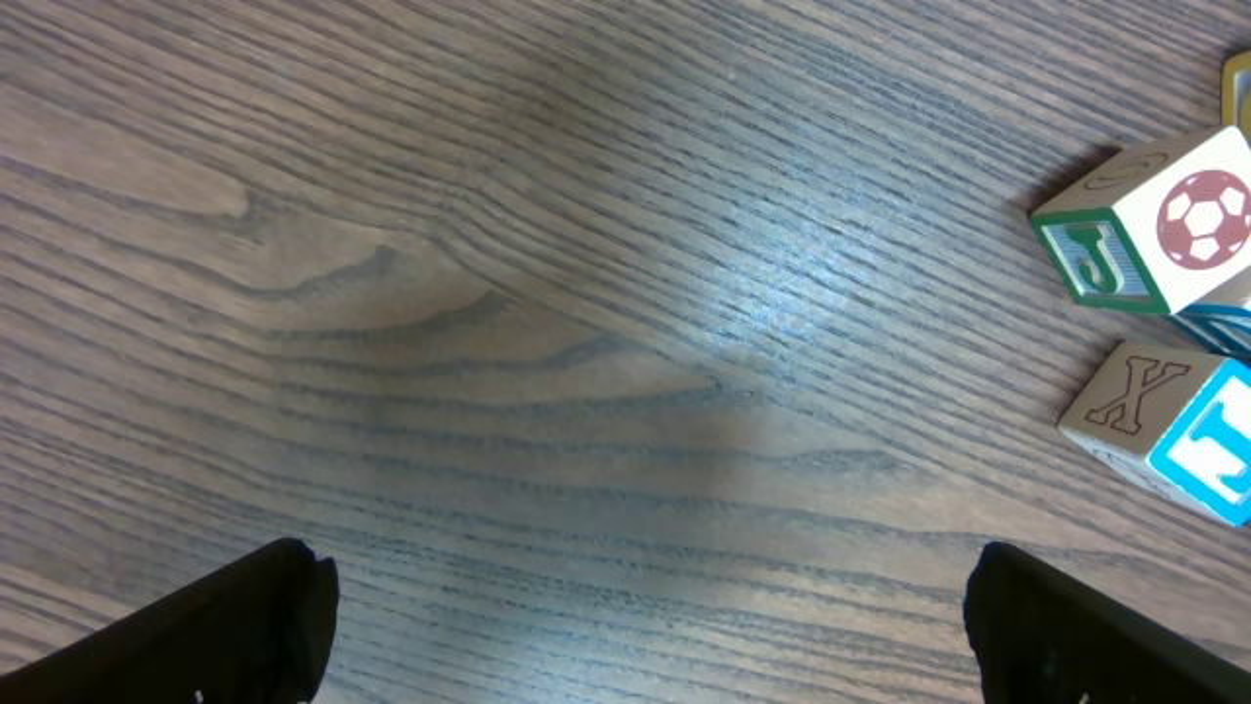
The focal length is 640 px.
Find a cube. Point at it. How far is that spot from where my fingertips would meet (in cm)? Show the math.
Where the fingertips would meet: at (621, 578), depth ≈ 9.5 cm
Cube: at (1144, 231), depth ≈ 13.7 cm
Forward = object depth − fingertip depth = 13.7 − 9.5 = 4.2 cm
Right of the fingertips ≈ 11.3 cm
Down from the fingertips ≈ -6.0 cm
Total distance = √(forward² + right² + down²) = √(4.2² + 11.3² + (-6.0)²) = 13.5 cm
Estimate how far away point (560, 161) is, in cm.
16.2
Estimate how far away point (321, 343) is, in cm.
16.7
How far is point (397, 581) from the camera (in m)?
0.177
